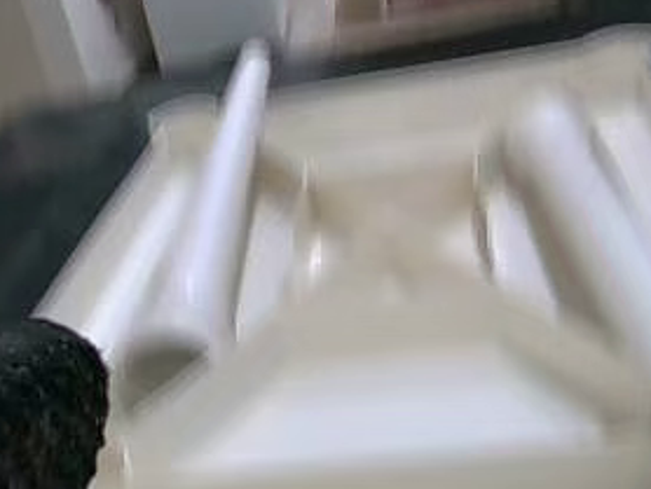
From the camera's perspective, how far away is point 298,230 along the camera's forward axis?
532mm

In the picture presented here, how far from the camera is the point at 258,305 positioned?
478 mm

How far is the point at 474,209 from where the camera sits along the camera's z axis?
524 mm

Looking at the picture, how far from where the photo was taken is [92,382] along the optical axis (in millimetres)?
99

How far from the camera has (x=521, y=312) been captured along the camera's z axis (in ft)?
1.316

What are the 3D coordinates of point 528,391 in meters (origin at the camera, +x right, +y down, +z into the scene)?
(0.081, 0.060, 0.383)

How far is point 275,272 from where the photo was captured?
50.2 centimetres

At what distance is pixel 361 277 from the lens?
0.469 meters

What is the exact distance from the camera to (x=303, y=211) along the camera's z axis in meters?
0.550

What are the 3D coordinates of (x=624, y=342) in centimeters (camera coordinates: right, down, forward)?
(10.6, 3.5, 34.0)

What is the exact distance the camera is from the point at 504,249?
1.520 feet
